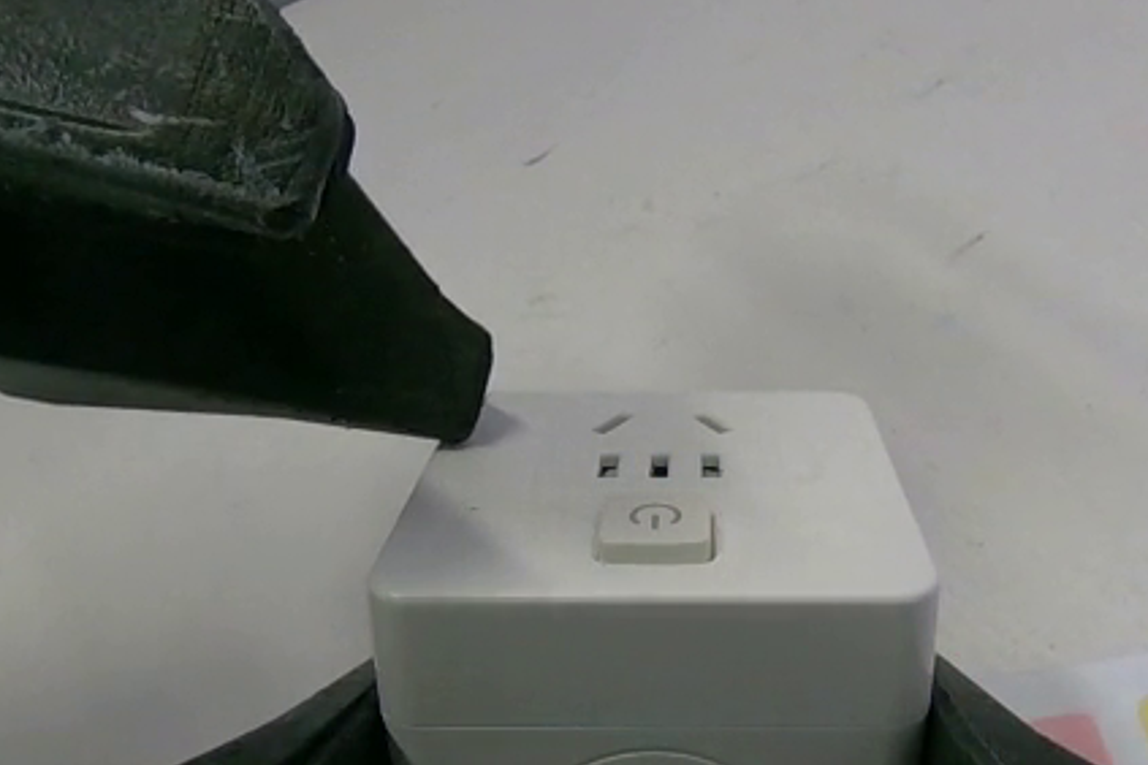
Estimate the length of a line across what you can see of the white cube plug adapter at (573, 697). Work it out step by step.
Real span ≈ 5.6 cm
Endpoints: (381, 697), (929, 697)
Apparent span = 929 - 381 = 548 px
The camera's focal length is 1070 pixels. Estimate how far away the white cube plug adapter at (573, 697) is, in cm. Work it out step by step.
Depth = focal length × real span / apparent span = 1070 × 5.6 / 548 = 10.9 cm
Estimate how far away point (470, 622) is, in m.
0.10
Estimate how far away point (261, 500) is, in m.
0.31
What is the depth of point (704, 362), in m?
0.31
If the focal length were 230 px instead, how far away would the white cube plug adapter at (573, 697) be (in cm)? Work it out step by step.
Depth = focal length × real span / apparent span = 230 × 5.6 / 548 = 2.4 cm
